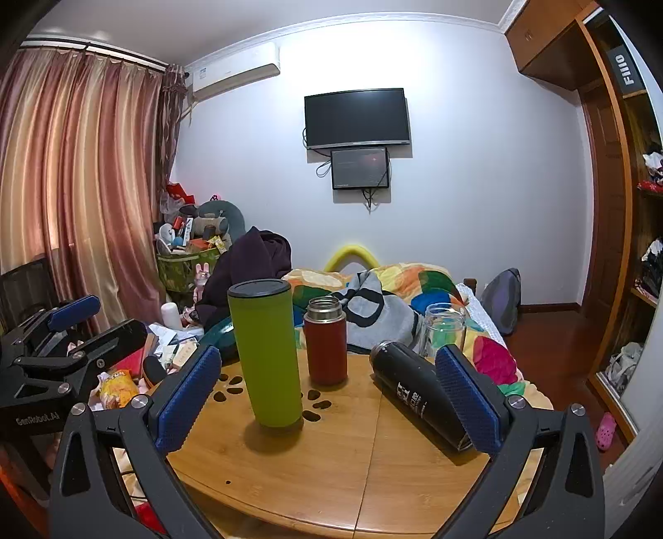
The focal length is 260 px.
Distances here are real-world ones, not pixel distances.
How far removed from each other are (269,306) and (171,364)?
736mm

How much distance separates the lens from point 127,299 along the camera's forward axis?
1.453 m

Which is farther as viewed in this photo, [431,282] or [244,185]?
[244,185]

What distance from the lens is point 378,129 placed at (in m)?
1.557

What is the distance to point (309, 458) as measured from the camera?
0.226 m

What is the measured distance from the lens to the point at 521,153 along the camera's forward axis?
137.2 cm

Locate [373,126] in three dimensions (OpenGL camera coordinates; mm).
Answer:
(344, 1043, -1557)

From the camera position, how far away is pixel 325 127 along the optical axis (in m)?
1.630

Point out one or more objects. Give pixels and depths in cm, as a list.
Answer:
- wooden table (331,464): 21.8 cm
- black bottle (419,398): 26.0 cm
- green cup (267,353): 23.7 cm

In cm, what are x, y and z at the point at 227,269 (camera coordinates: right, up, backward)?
(-43.9, 2.7, -110.1)

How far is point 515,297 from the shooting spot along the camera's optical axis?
1439 millimetres

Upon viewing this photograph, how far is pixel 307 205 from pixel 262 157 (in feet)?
1.812

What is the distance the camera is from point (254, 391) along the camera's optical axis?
0.251m

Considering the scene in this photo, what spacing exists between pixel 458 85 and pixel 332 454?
7.265 ft

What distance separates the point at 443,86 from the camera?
1376 mm

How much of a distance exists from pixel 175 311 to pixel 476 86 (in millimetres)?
2464

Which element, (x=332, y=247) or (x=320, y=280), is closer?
(x=320, y=280)

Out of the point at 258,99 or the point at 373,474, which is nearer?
the point at 373,474
